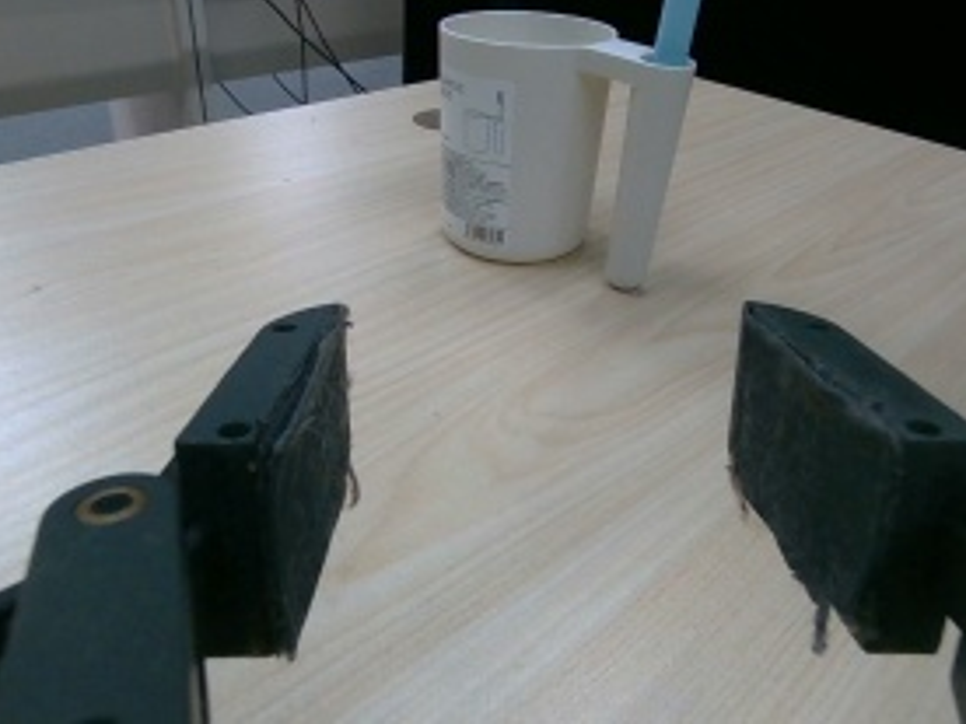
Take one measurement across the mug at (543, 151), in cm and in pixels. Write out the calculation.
True span ≈ 11.2 cm
Opposite edges: (520, 258), (573, 19)
Span in the image = sqrt((573 - 520)^2 + (258 - 19)^2) = 245 px
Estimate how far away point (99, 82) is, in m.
1.43
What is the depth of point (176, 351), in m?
0.28
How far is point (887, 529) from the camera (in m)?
0.07
